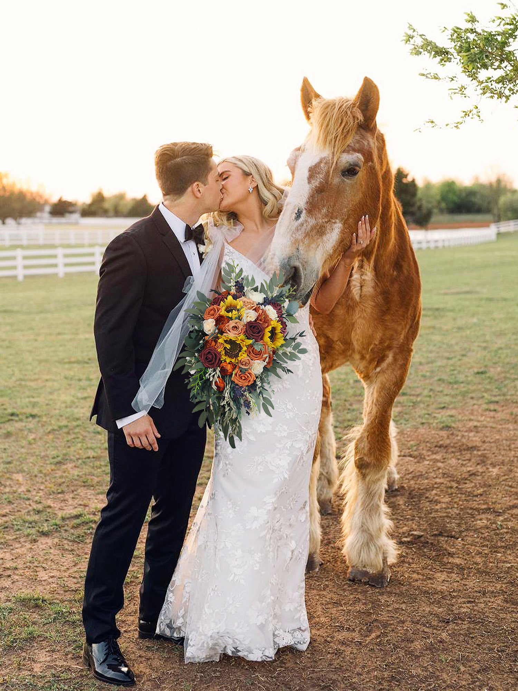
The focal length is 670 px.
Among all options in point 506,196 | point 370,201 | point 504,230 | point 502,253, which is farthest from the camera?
point 506,196

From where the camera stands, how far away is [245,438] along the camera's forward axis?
10.4 ft

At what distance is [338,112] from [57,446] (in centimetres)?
442

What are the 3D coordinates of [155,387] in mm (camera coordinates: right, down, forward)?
(-451, 184, 2932)

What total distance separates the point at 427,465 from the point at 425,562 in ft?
5.96

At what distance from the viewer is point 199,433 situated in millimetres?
3330

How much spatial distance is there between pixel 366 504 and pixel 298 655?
1267 millimetres

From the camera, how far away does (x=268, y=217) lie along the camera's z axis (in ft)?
11.2

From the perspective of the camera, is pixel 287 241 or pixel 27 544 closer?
pixel 287 241

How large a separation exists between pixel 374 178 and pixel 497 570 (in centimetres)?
246

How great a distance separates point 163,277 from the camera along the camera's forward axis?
3.04m

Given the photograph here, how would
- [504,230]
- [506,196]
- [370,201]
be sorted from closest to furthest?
[370,201], [504,230], [506,196]

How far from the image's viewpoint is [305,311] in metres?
3.32

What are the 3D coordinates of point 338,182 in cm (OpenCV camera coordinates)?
(39, -80, 333)

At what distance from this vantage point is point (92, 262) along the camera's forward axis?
2750 cm

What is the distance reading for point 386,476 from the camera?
173 inches

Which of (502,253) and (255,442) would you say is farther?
(502,253)

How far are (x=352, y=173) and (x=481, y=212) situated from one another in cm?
7607

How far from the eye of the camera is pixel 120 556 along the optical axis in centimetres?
308

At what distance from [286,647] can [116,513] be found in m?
1.10

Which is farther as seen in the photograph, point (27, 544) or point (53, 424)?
point (53, 424)

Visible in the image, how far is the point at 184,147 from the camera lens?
303 cm

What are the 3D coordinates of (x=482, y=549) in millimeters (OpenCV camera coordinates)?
(1456, 1330, 4379)
